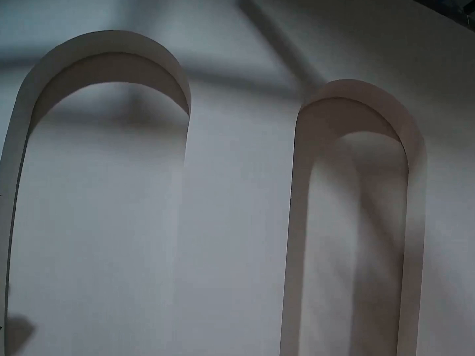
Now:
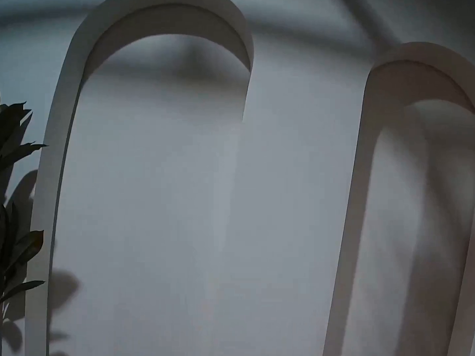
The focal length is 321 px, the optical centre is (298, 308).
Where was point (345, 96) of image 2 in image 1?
[278, 135]
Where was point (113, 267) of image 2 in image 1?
[67, 308]
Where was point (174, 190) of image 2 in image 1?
[123, 230]
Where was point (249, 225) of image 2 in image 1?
[198, 258]
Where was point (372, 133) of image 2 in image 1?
[305, 165]
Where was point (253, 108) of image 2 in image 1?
[193, 150]
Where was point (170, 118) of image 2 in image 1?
[115, 162]
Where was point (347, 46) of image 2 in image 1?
[277, 89]
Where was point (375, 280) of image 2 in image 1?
[322, 300]
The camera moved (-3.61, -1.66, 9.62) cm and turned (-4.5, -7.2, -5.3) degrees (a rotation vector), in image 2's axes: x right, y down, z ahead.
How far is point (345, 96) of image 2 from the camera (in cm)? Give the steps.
Same point in image 1: (278, 135)
Lens distortion: too large to triangulate
Depth ≈ 131.8 cm
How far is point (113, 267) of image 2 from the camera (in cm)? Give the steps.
Same point in image 1: (67, 308)
Lens distortion: too large to triangulate
Depth ≈ 142.3 cm
